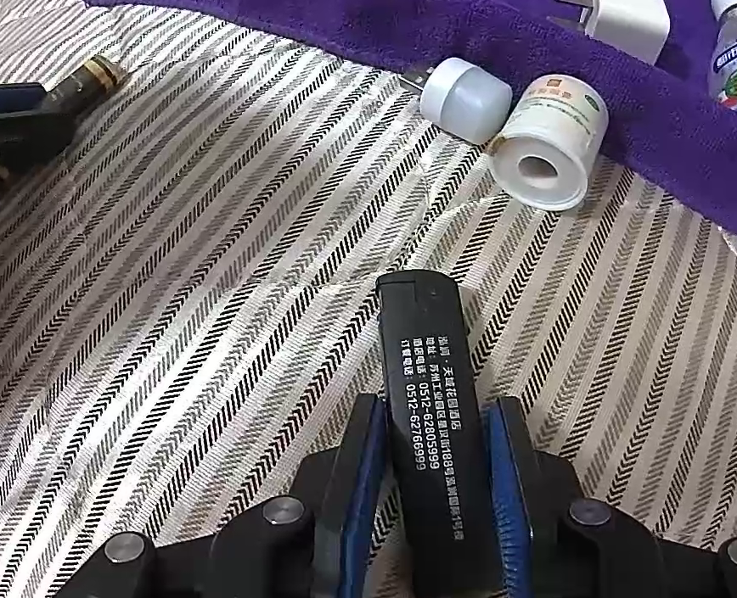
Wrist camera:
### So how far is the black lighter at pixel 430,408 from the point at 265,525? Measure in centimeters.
4.9 cm

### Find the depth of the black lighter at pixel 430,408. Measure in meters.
0.113 m

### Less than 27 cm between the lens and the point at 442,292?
yes

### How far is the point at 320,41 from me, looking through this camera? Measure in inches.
7.0 in

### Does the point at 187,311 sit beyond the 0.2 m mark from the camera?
no

